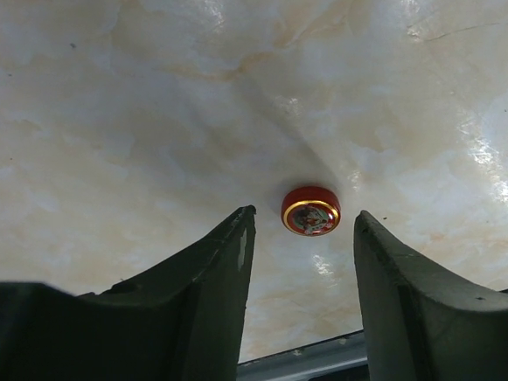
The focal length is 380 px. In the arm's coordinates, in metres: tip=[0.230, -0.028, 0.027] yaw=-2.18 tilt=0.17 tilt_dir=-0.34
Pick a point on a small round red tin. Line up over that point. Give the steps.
Small round red tin: pixel (309, 210)
Going straight down, the gripper lands at: (302, 199)
Offset right in the picture ≈ 0.004 m
Offset up in the picture ≈ -0.006 m
Picture right, in the arm's axes = (cos(yaw), sin(yaw)) = (cos(-2.18), sin(-2.18)) = (-0.572, -0.820)
Picture up, in the arm's axes = (-sin(yaw), cos(yaw)) = (0.820, -0.572)
Move = offset right × picture right + offset up × picture up = 0.004 × (-0.572, -0.820) + (-0.006) × (0.820, -0.572) = (-0.007, 0.000) m
Goal = tip + move = (0.230, -0.028) + (-0.007, 0.000) = (0.223, -0.028) m
Length of the move = √((-0.007)² + 0.000²) = 0.007 m
Lined up already (within 0.02 m)? 0.007 < 0.02, so yes
